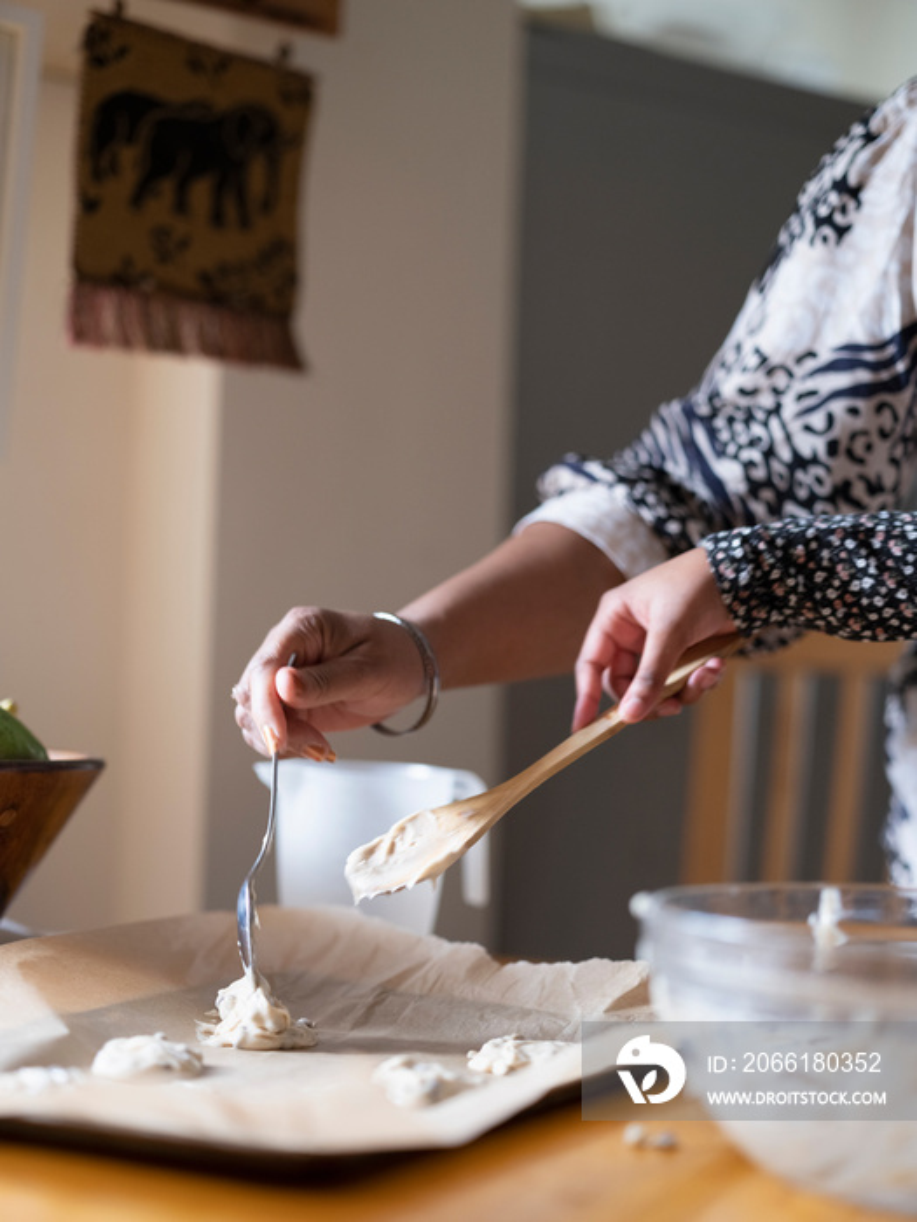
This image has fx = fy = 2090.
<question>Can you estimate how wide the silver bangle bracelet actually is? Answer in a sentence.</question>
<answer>The estimated width of the silver bangle bracelet is 0.07 metres.</answer>
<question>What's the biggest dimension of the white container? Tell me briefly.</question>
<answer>At its longest, the white container measures roughly 0.15 metres.</answer>
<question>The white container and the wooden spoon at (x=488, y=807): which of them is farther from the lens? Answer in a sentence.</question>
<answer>Comparing the wooden spoon at (x=488, y=807) and the white container, the more distant object is the white container.</answer>
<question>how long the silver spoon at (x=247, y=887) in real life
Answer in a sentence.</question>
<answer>The estimate for the length of the silver spoon at (x=247, y=887) is 0.19 metres.</answer>
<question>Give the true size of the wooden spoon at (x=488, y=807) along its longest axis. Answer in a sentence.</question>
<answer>The maximum extent of the wooden spoon at (x=488, y=807) is roughly 0.26 metres.</answer>
